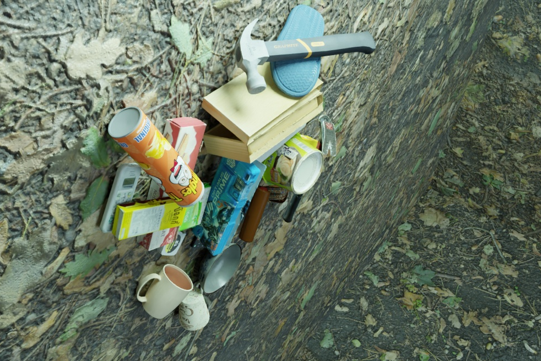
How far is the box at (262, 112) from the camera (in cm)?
103.2
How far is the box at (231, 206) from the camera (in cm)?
111.1
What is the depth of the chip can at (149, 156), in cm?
85.7
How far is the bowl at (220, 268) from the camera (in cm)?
131.2
